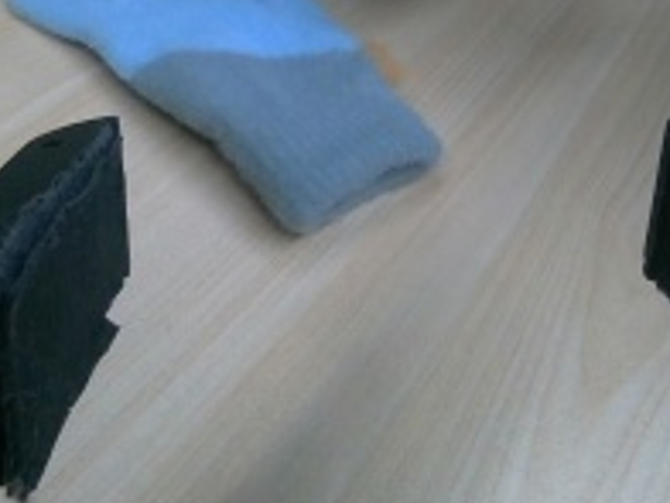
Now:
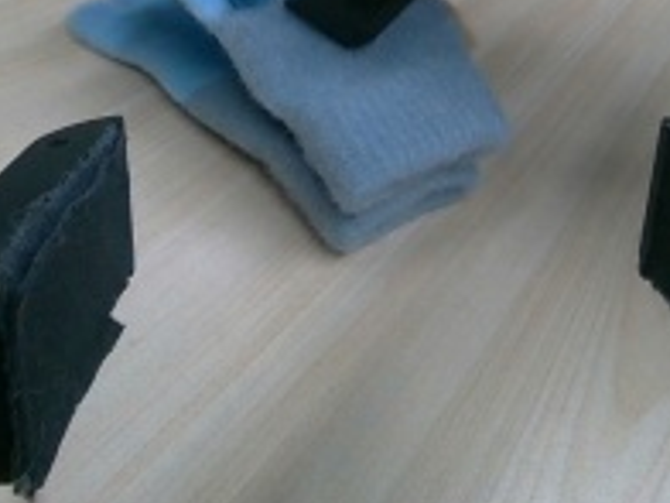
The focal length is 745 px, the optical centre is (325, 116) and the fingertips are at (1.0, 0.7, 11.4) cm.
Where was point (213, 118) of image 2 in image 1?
[161, 96]
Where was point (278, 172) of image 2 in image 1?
[229, 153]
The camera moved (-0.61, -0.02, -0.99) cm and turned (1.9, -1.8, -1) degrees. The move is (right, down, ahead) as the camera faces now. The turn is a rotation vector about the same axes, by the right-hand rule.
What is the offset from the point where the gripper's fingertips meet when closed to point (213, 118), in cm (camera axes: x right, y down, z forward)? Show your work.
Match in image 1: (161, 96)
Lens distortion: small
With the camera's turn undone = (161, 96) rotated by (-1.9, 1.8, 1) degrees = (186, 118)
Shift in x = 186 - 213 = -27 px
Pixels from centre = 186 - 325 = -139 px
Depth = (focal length · move right - pixels from centre · move ahead) / shift = (745 · (-0.61) - (-139) · (-0.99)) / (-27) = (-454.45 - 137.61) / (-27) = -592.06 / (-27) = 21.9 cm
Right of the camera = (x - centre x) · depth / focal length = (213 - 325) · 21.9 / 745 = -3.3 cm
Down from the camera = (y - centre y) · depth / focal length = (118 - 116) · 21.9 / 745 = 0.1 cm
From the fingertips = (right, down, depth) - fingertips = (-3.3, 0.1, 21.9) - (1.0, 0.7, 11.4) = (-4.3, -0.6, 10.5) cm
Would closing now pinch that exact spot? no
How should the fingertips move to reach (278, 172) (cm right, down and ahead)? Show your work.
Match in image 1: (229, 153)
Lens distortion: small
With the camera's turn undone = (229, 153) rotated by (-1.9, 1.8, 1) degrees = (252, 176)
Shift in x = 252 - 278 = -26 px
Pixels from centre = 252 - 325 = -73 px
Depth = (focal length · move right - pixels from centre · move ahead) / shift = (745 · (-0.61) - (-73) · (-0.99)) / (-26) = (-454.45 - 72.27) / (-26) = -526.72 / (-26) = 20.3 cm
Right of the camera = (x - centre x) · depth / focal length = (278 - 325) · 20.3 / 745 = -1.3 cm
Down from the camera = (y - centre y) · depth / focal length = (172 - 116) · 20.3 / 745 = 1.5 cm
From the fingertips = (right, down, depth) - fingertips = (-1.3, 1.5, 20.3) - (1.0, 0.7, 11.4) = (-2.3, 0.8, 8.9) cm
Would closing now pinch that exact spot? no
